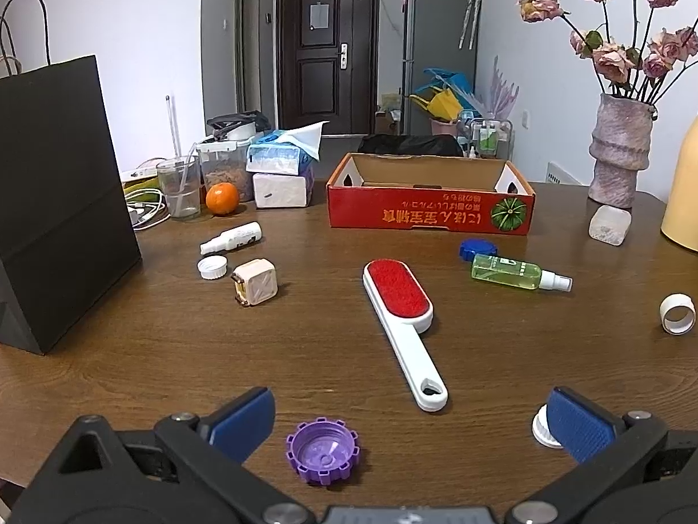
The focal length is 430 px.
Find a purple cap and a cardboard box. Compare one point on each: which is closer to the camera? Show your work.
Purple cap: at (323, 452), depth ≈ 30.6 cm
Cardboard box: at (384, 192), depth ≈ 64.0 cm
Comparison: 30.6 < 64.0
Closer to the camera: purple cap
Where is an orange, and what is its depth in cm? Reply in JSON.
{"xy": [221, 199], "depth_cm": 69.8}
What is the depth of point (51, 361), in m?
0.358
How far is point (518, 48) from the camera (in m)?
2.082
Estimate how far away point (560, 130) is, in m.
1.665
